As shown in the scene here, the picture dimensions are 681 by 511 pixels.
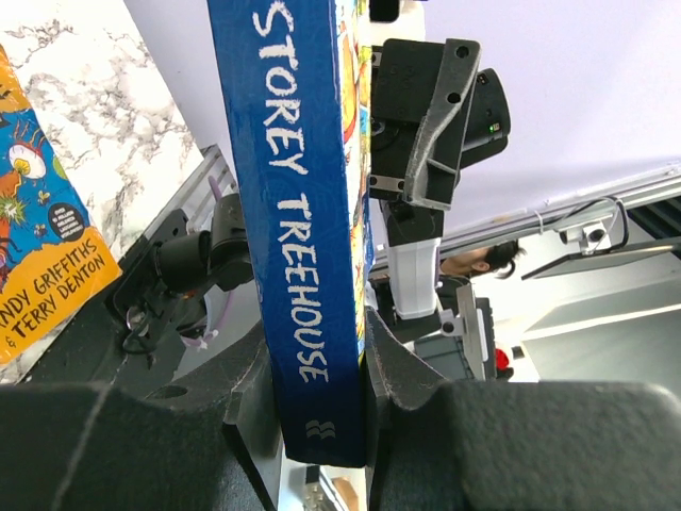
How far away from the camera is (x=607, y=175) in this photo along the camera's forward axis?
0.74 metres

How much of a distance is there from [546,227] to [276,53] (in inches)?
30.66

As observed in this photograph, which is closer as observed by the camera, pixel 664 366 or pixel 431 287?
pixel 431 287

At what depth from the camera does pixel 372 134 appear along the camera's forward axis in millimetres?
279

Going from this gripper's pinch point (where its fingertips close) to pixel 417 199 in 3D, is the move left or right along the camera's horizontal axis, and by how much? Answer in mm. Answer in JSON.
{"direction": "right", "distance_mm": 44}

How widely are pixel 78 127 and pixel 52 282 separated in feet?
0.61

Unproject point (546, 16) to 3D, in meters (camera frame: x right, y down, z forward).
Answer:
(0.294, -0.355, 0.600)

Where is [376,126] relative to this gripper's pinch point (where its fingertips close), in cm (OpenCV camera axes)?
(2.8, -10.9, 13.0)

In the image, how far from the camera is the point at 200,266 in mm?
440

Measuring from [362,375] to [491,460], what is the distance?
0.07 metres

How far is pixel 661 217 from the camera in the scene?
3.14 metres

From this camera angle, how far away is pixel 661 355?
2.82 meters

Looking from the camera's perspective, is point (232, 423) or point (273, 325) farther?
point (273, 325)

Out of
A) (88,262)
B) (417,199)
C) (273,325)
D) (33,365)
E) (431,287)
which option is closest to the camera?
(273,325)

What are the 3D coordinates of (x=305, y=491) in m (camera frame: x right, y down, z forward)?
(-0.066, 0.400, 0.718)

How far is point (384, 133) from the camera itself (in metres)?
0.28

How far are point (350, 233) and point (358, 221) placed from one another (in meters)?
0.01

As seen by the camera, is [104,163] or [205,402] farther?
[104,163]

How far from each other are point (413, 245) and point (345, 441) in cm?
34.8

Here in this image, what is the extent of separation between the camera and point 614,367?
9.313ft

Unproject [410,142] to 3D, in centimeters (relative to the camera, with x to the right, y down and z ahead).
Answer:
(4.4, -7.9, 27.9)

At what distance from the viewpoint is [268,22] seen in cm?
6.9

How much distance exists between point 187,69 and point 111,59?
158 mm

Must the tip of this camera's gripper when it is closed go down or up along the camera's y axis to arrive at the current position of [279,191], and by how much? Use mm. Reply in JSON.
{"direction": "up", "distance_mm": 32}

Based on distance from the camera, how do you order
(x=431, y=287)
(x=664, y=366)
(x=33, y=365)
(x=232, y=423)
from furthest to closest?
(x=664, y=366) → (x=431, y=287) → (x=33, y=365) → (x=232, y=423)

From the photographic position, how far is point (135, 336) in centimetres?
40.0

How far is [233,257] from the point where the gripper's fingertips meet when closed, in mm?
281
